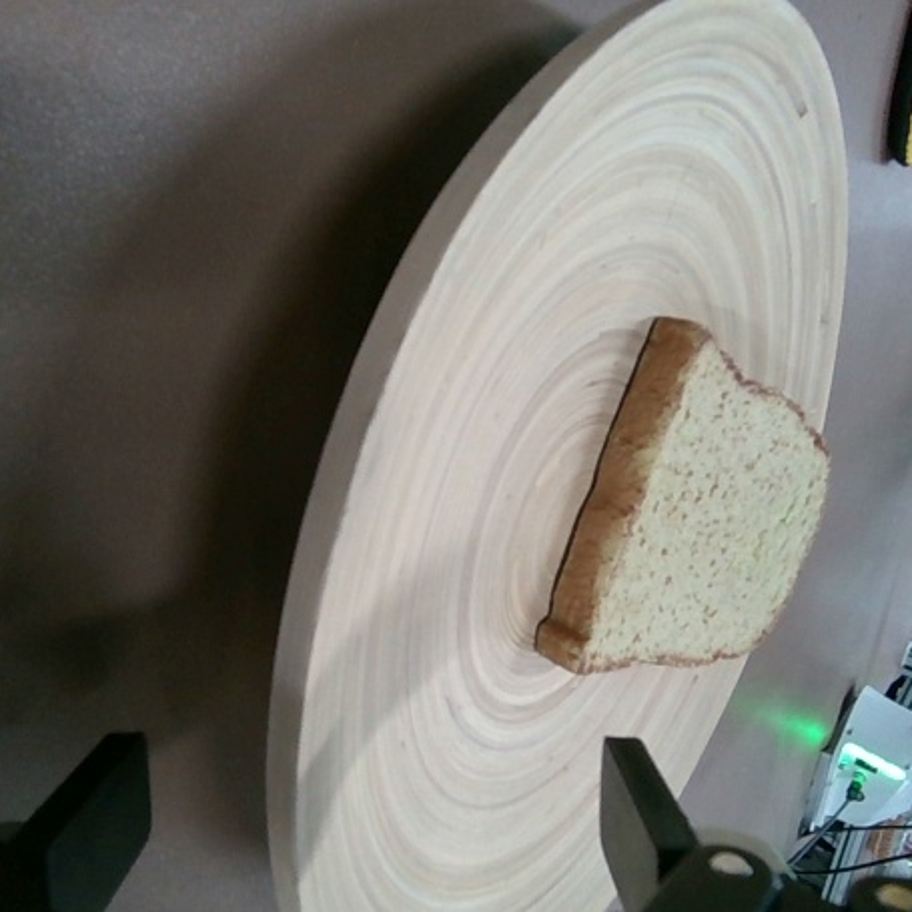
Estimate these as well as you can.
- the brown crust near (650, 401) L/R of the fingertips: right
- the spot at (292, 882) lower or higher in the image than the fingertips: lower
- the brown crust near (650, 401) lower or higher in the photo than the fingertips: higher
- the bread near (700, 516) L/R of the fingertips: right
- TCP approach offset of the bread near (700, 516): 11.8 cm
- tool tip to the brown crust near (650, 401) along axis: 9.3 cm
